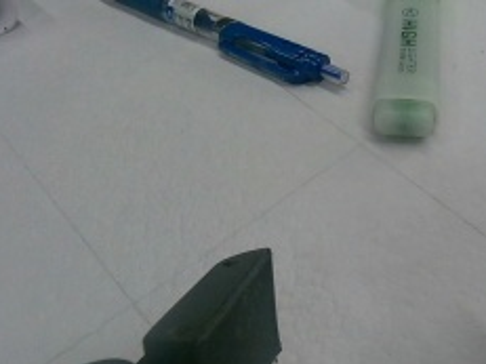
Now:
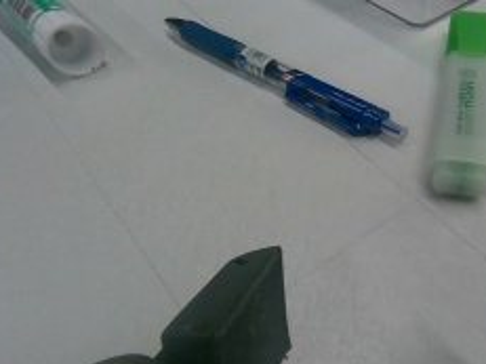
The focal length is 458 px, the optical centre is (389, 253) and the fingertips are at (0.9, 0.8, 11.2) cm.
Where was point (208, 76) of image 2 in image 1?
[134, 31]
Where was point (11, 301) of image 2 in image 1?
out of view
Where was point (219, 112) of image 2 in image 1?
[147, 68]
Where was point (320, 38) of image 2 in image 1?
out of view
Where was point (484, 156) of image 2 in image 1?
[429, 93]
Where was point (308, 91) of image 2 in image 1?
[242, 40]
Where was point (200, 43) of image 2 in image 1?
out of view
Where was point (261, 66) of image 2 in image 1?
[191, 16]
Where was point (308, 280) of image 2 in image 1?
[245, 232]
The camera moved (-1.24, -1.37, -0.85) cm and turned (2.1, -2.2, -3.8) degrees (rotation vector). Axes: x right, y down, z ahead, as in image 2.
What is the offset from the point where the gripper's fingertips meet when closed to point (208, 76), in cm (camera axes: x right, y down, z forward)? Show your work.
In image 1: (134, 31)
Lens distortion: small
Corrected for the turn = (134, 31) rotated by (-2.1, 2.2, 3.8) degrees = (175, 40)
Shift in y = 40 - 76 = -36 px
Pixels from centre = 40 - 253 = -213 px
Depth = (focal length * move down - pixels from centre * move ahead) / shift = (458 * (-1.37) - (-213) * (-0.85)) / (-36) = (-627.46 - 181.05) / (-36) = -808.51 / (-36) = 22.5 cm
Right of the camera = (x - centre x) * depth / focal length = (208 - 389) * 22.5 / 458 = -8.9 cm
Down from the camera = (y - centre y) * depth / focal length = (76 - 253) * 22.5 / 458 = -8.7 cm
Offset = (right, down, depth) - fingertips = (-8.9, -8.7, 22.5) - (0.9, 0.8, 11.2) = (-9.8, -9.5, 11.3) cm
Would the fingertips close on that exact spot? no
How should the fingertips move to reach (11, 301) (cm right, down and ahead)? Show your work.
In image 1: out of view, so can't triangulate
Estimated depth: about 15.4 cm
Right of the camera = (x - centre x) * depth / focal length = (11 - 389) * 15.4 / 458 = -12.7 cm
Down from the camera = (y - centre y) * depth / focal length = (301 - 253) * 15.4 / 458 = 1.6 cm
Offset = (right, down, depth) - fingertips = (-12.7, 1.6, 15.4) - (0.9, 0.8, 11.2) = (-13.6, 0.8, 4.2) cm
Would the fingertips close on that exact spot? no
